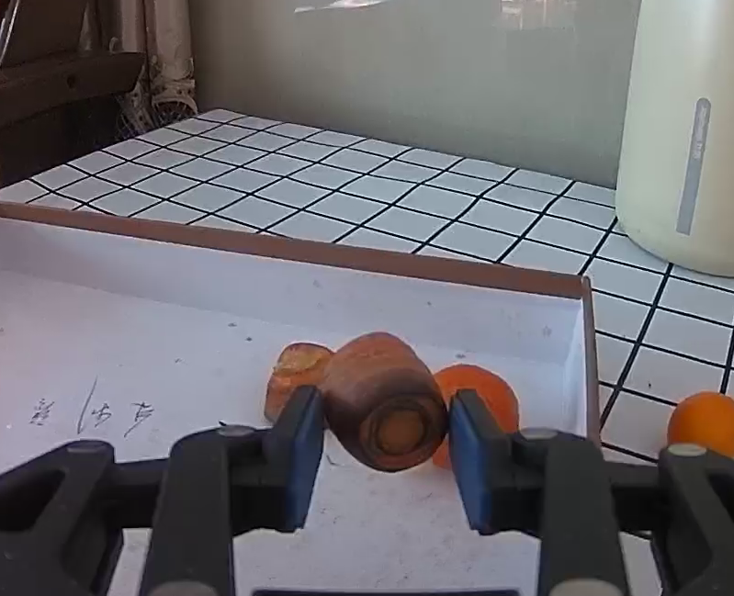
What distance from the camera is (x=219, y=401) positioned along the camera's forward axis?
0.282 meters

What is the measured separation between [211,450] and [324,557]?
0.139 metres

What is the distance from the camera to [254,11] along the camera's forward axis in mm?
661

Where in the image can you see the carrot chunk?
(299,367)

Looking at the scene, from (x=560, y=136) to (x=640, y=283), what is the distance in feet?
0.690

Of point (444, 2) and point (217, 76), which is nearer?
point (444, 2)

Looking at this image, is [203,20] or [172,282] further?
[203,20]

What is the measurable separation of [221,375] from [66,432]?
0.074m

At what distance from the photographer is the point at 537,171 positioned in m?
0.565

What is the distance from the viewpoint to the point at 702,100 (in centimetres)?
33.3

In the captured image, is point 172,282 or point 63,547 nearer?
point 63,547

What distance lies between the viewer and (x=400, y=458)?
0.132 m

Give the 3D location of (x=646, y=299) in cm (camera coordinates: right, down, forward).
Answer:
(15.4, 0.3, 35.7)

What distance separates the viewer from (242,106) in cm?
71.9

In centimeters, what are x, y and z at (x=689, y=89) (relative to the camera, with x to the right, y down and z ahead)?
(17.9, -11.3, 33.7)

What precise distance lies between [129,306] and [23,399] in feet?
0.276

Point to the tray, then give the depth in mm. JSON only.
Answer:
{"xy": [37, 317], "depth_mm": 334}

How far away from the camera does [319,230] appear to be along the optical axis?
0.434 metres

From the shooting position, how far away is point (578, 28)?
1.621 ft

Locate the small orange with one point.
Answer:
(482, 386)
